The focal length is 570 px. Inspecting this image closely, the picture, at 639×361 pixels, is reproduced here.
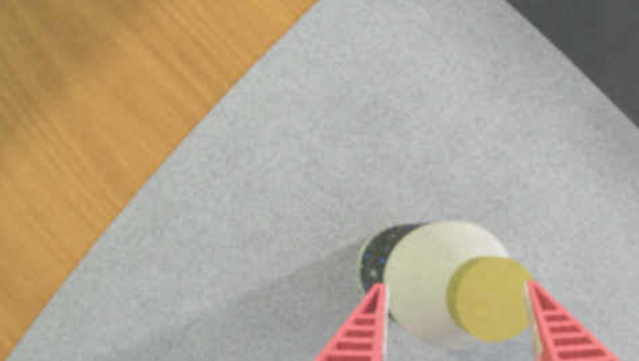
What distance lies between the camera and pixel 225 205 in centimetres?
35.7

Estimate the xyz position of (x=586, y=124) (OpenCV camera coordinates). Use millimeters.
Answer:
(190, -40, 374)

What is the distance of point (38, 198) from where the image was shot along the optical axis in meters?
0.35

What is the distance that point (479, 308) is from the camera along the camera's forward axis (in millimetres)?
184

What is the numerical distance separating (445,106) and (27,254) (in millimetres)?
298

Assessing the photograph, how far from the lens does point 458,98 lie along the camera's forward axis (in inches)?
14.58

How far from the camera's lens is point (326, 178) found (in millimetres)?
361

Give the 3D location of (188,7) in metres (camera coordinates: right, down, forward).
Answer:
(-0.091, -0.115, 0.369)

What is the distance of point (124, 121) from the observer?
0.36 m

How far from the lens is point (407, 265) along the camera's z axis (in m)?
0.23

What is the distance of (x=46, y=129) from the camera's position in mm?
357
